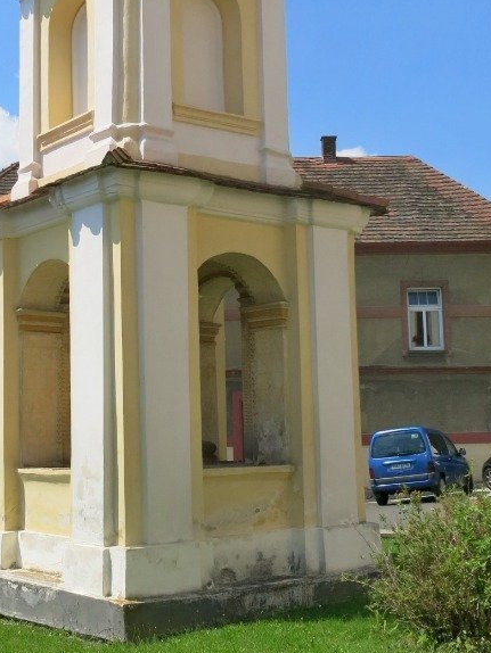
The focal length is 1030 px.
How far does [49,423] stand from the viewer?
10862mm

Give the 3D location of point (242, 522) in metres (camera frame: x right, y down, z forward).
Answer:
(-0.04, 1.83, 9.73)

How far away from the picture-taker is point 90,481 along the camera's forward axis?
894 cm

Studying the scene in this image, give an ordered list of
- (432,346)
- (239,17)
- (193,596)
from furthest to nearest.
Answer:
(432,346)
(239,17)
(193,596)

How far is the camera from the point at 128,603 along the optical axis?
27.6 ft

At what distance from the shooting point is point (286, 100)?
10717 mm

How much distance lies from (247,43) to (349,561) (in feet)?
17.5

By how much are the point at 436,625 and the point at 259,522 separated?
8.18 ft

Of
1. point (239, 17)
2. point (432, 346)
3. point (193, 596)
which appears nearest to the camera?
point (193, 596)

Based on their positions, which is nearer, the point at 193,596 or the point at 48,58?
the point at 193,596

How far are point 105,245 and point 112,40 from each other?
208cm

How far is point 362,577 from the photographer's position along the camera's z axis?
33.1 feet

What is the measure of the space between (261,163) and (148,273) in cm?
216

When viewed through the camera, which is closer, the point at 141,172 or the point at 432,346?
the point at 141,172

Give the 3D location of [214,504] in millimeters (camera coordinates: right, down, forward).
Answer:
(-287, 1634, 9546)

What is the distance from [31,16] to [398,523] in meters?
6.61

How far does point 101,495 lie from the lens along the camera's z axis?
8.80 m

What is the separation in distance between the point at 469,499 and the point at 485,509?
387 mm

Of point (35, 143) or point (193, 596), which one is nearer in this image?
point (193, 596)

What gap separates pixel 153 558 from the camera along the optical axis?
8.69m

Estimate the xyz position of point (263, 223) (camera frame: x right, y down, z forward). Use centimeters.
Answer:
(18, -103, 1022)

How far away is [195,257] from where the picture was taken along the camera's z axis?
9438mm

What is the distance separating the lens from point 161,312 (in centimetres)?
904
